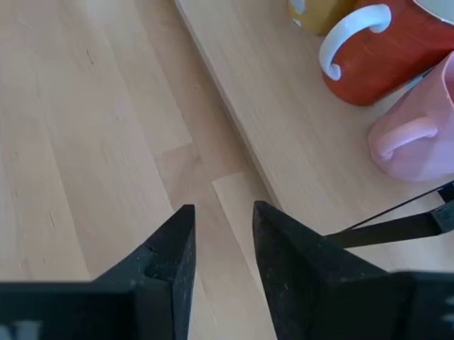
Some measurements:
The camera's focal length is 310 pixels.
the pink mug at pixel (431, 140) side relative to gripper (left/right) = Right.
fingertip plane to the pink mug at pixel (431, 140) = 12.7 cm.
